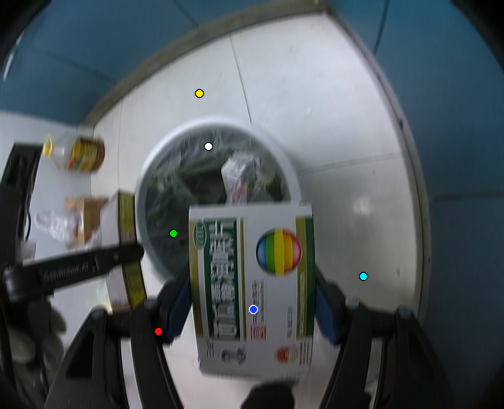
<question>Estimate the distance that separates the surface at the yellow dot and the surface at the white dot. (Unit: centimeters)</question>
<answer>38</answer>
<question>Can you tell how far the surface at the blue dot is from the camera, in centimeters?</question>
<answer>9</answer>
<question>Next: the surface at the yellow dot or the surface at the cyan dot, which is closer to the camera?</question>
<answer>surface at the cyan dot</answer>
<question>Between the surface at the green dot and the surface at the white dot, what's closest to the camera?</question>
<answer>surface at the white dot</answer>
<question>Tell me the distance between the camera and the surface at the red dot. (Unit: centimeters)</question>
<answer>6</answer>
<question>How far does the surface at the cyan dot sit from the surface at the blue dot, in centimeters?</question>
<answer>40</answer>
